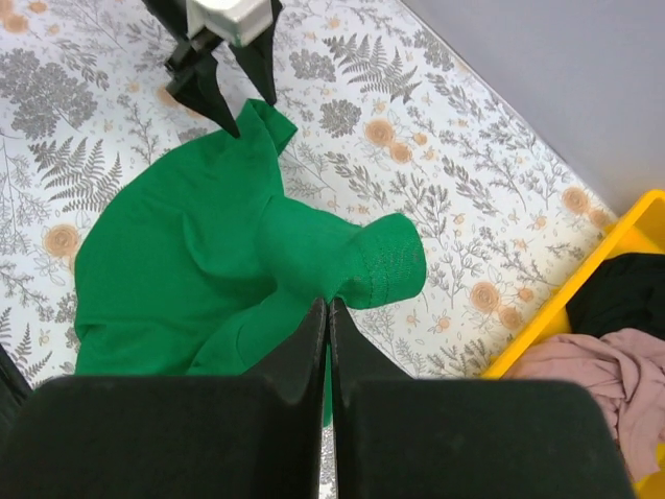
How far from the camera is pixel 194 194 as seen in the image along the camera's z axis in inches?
20.31

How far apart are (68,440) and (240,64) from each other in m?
0.48

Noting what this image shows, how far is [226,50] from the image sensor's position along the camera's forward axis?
1.913ft

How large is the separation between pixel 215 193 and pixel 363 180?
19.3 cm

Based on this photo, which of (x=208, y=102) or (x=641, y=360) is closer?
(x=208, y=102)

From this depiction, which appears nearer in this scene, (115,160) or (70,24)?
(115,160)

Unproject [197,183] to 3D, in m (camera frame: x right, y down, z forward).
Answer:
(-0.171, -0.084, 0.520)

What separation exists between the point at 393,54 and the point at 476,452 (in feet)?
2.17

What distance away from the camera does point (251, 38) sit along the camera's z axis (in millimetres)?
322

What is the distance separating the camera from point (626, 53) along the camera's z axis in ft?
1.51

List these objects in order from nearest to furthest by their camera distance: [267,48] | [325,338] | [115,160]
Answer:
[325,338] → [267,48] → [115,160]

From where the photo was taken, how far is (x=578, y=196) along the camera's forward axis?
1.888 feet

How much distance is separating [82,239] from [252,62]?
0.957 feet

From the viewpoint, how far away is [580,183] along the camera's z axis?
1.911ft

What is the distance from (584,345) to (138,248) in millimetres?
533

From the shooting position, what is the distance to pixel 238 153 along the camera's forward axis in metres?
0.53

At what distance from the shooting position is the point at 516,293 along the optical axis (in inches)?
20.71

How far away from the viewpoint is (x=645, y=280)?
0.49 m

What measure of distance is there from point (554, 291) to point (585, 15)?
0.33 m

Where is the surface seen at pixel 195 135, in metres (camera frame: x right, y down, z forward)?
(-0.181, -0.151, 0.543)

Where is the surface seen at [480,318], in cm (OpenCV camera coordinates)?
(18.6, 8.7, 51.3)

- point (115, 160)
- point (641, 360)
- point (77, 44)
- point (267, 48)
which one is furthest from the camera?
point (77, 44)
